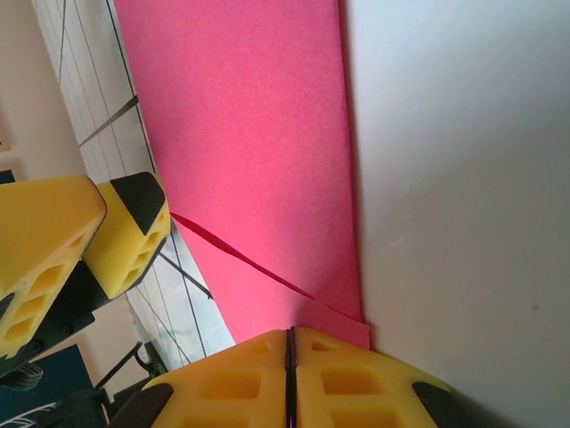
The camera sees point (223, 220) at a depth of 124 millimetres.
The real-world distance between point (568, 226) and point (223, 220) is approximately 100 millimetres.
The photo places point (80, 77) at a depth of 337 millimetres.
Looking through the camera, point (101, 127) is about 321 millimetres away.
